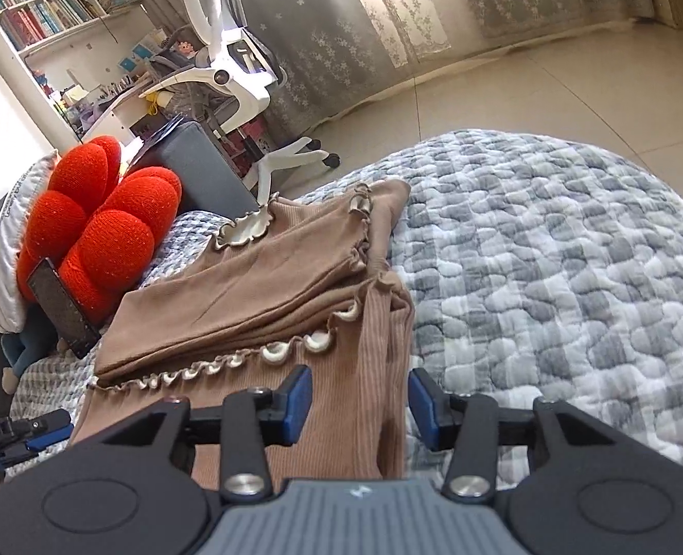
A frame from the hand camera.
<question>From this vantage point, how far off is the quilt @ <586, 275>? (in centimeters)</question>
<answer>18.3 centimeters</answer>
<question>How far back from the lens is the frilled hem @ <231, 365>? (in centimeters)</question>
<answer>25.1 centimeters</answer>
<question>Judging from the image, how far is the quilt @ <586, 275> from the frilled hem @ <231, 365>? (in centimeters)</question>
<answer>23.2 centimeters</answer>
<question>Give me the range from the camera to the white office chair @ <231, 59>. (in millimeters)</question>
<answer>1112 millimeters</answer>
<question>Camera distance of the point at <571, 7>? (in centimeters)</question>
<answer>125.8 centimeters</answer>
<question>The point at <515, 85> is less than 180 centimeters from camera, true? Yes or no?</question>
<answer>yes</answer>
